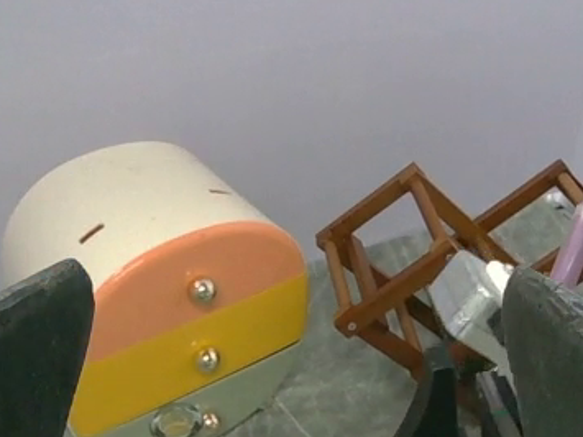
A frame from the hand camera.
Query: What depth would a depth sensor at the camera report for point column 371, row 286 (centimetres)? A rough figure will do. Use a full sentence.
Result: Point column 371, row 286 has a depth from the camera of 65 centimeters.
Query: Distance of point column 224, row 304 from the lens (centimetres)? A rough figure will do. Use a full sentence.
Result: From the viewpoint of this photo, point column 224, row 304 is 59 centimeters away.
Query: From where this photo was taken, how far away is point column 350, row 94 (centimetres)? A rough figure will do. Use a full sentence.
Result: The depth of point column 350, row 94 is 82 centimeters.
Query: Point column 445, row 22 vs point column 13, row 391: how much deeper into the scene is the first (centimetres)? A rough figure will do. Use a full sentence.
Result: From the viewpoint, point column 445, row 22 is farther than point column 13, row 391 by approximately 71 centimeters.
